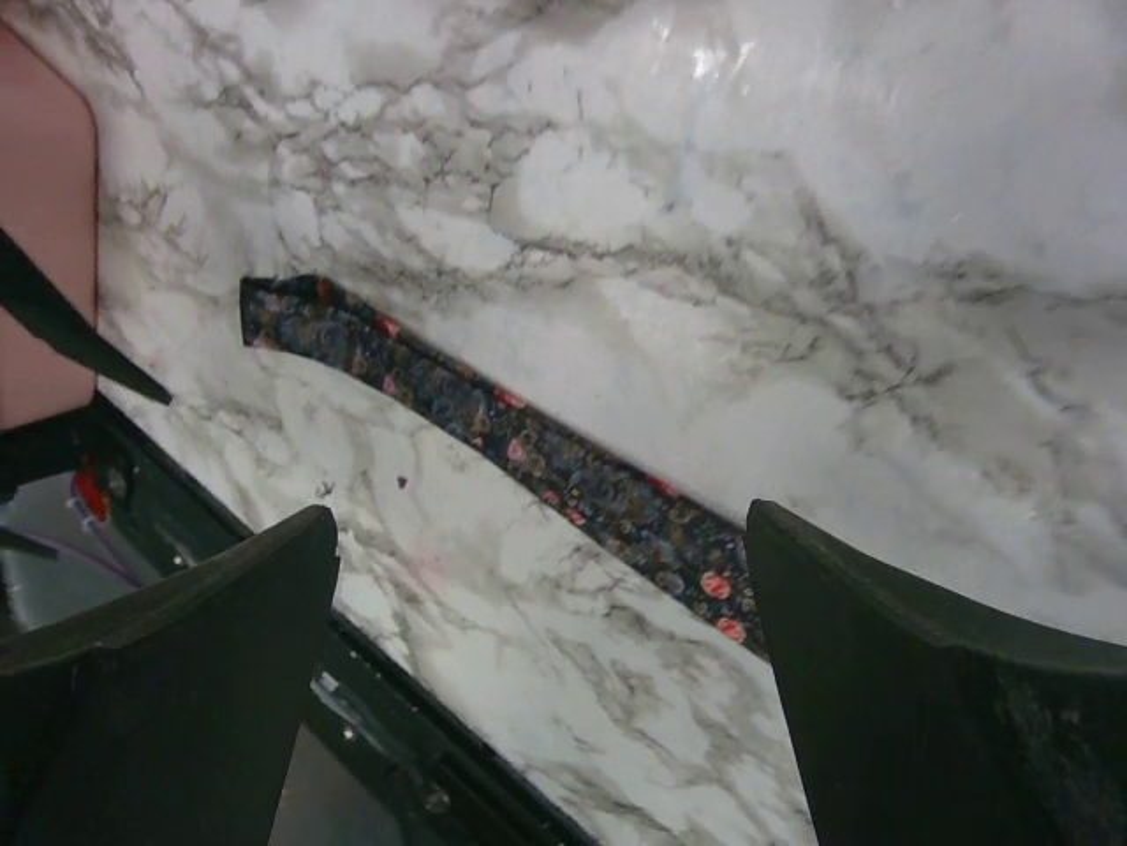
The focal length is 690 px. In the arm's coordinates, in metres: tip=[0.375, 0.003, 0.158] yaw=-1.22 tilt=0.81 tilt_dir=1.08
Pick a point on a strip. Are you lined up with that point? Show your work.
Strip: at (652, 527)
Going straight down, the gripper lands at: (769, 384)
Offset right in the image ≈ -0.044 m
Offset up in the image ≈ -0.068 m
Image right, in the arm's axes = (cos(yaw), sin(yaw)) = (cos(-1.22), sin(-1.22)) = (0.344, -0.939)
Image up, in the arm's axes = (-sin(yaw), cos(yaw)) = (0.939, 0.344)
Move = offset right * image right + offset up * image up = -0.044 * (0.344, -0.939) + (-0.068) * (0.939, 0.344) = (-0.079, 0.018) m
Goal = tip + move = (0.375, 0.003) + (-0.079, 0.018) = (0.296, 0.021) m
Distance to move = sqrt((-0.079)^2 + 0.018^2) = 0.081 m
Lined up (within 0.02 m)? 0.081 >= 0.02, so no
